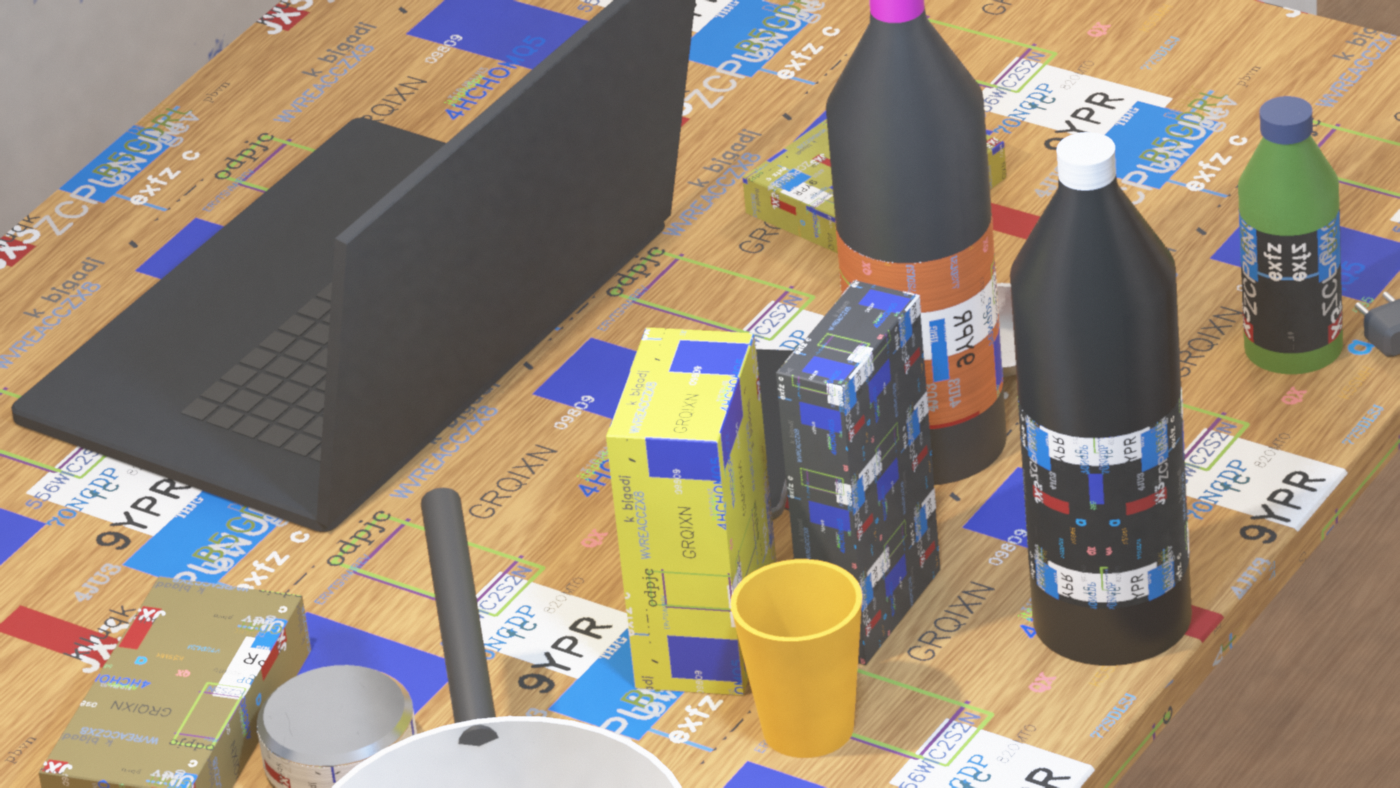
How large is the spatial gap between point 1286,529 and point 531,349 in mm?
483

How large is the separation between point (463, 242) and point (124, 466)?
25.7 centimetres

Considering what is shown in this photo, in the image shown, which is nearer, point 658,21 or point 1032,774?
point 1032,774

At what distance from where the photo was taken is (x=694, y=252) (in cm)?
363.3

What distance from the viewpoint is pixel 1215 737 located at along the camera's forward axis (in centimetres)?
454.9

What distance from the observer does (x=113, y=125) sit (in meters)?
3.78

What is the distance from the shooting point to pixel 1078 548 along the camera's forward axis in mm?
3234

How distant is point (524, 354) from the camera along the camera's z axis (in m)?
3.56

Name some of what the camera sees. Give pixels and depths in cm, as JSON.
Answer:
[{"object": "can", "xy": [331, 724], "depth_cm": 323.8}]

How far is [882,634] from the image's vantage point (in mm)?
3306

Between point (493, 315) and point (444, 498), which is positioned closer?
point (444, 498)

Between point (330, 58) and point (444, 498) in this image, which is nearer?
point (444, 498)

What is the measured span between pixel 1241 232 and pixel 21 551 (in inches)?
28.52

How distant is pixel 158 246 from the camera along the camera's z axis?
368.7 centimetres

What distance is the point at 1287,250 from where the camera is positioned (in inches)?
135.01

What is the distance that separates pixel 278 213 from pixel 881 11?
0.55 metres

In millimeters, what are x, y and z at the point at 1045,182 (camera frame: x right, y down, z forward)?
(211, -129, 3662)

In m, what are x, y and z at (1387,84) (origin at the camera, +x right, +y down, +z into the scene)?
(0.426, -0.192, 3.717)
